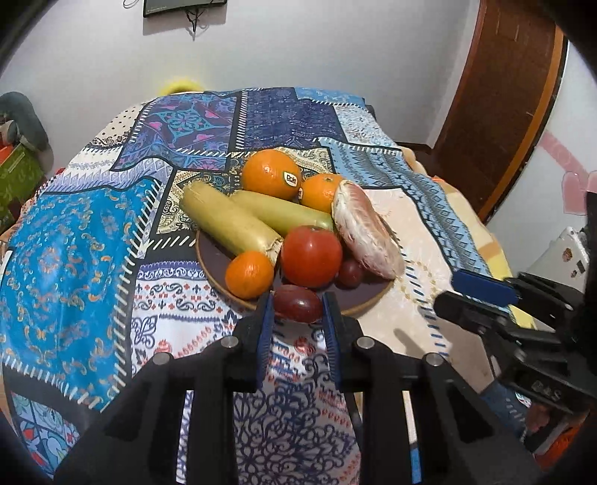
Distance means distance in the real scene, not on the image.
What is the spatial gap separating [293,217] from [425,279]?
0.156 meters

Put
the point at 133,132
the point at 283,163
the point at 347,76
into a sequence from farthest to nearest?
the point at 347,76 > the point at 133,132 > the point at 283,163

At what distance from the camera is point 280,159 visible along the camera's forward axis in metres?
0.234

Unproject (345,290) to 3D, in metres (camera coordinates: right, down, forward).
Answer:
(0.037, 0.040, 0.179)

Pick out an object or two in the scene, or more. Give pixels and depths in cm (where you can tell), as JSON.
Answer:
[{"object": "brown door", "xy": [500, 93]}, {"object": "small mandarin", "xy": [249, 274], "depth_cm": 14.4}, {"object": "patchwork cloth", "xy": [75, 231]}, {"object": "dark red grape", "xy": [297, 303], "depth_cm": 11.5}, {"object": "red apple", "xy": [312, 256], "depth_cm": 15.7}, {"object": "brown plate", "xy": [368, 300], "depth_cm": 15.7}]

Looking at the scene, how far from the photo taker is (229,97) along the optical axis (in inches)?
17.10

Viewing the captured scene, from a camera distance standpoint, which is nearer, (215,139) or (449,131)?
(215,139)

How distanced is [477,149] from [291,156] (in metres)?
1.898

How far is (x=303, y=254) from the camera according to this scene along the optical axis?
15.7cm

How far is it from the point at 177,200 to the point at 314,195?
0.162 metres

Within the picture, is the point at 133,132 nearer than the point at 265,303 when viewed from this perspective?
No

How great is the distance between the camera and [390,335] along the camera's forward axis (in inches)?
6.81

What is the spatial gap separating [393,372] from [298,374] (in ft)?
0.342

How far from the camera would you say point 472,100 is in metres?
1.222

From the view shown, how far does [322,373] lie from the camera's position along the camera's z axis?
0.148 m

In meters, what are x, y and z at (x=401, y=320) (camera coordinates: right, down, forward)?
(0.093, 0.072, 0.184)

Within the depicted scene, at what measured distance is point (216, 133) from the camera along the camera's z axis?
354 millimetres

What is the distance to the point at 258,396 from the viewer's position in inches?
5.12
